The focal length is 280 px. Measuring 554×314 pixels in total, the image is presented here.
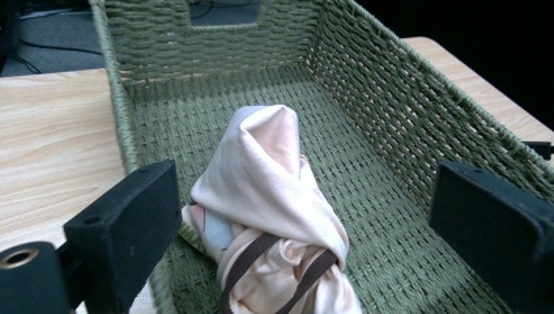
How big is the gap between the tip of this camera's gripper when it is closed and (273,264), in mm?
82

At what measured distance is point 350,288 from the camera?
0.166m

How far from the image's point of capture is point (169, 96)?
0.333 m

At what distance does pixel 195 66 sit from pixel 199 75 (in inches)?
0.59

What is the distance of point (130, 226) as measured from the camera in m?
0.067

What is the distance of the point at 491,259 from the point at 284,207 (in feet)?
0.349

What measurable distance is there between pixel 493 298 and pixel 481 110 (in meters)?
0.165

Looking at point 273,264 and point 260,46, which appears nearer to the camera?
point 273,264

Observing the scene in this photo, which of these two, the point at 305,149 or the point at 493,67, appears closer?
the point at 305,149

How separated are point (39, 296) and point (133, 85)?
32.6cm

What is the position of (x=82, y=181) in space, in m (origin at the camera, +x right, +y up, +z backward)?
(-0.176, -0.022, -0.255)

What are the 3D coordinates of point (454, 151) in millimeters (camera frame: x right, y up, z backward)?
(156, 5, -249)

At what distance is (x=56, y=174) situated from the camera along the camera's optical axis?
255 mm

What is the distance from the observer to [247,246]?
17.2 cm

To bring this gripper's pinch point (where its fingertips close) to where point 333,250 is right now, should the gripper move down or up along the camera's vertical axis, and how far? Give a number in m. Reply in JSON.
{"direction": "down", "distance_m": 0.050}

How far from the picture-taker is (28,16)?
4.605ft

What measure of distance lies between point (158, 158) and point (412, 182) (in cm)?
25.9

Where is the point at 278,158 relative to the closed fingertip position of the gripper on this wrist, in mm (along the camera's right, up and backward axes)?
(-8, 6, -80)

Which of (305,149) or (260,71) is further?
(260,71)

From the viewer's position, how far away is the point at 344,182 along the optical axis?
299 millimetres

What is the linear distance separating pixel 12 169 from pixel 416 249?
37.4 cm

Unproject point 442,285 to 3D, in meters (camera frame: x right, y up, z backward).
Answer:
(0.144, -0.112, -0.246)

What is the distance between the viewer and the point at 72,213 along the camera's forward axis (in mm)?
236

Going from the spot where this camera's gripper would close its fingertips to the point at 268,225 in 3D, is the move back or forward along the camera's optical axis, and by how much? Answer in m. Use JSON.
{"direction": "forward", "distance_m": 0.056}

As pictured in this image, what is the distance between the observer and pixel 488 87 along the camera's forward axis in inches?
19.71

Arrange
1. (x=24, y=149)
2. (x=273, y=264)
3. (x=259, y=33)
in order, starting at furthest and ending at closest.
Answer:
1. (x=259, y=33)
2. (x=24, y=149)
3. (x=273, y=264)

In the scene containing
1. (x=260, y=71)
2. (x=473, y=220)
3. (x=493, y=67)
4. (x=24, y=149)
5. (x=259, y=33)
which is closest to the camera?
(x=473, y=220)
